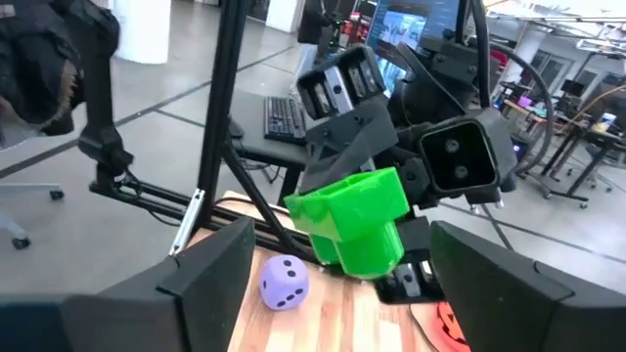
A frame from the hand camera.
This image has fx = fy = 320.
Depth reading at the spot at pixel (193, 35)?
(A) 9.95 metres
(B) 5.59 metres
(B) 5.59 metres
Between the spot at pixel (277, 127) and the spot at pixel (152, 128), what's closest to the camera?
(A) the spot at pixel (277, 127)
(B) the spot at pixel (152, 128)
(A) the spot at pixel (277, 127)
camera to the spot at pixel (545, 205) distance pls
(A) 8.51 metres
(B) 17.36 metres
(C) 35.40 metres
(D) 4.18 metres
(D) 4.18 metres
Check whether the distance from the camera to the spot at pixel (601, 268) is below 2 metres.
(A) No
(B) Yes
(A) No
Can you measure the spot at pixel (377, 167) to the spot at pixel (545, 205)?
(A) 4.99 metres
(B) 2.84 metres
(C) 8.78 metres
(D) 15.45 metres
(A) 4.99 metres
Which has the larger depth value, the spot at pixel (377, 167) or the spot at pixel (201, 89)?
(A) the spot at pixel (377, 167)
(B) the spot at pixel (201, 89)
(B) the spot at pixel (201, 89)
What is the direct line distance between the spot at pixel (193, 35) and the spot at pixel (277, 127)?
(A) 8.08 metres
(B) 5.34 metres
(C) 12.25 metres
(B) 5.34 metres
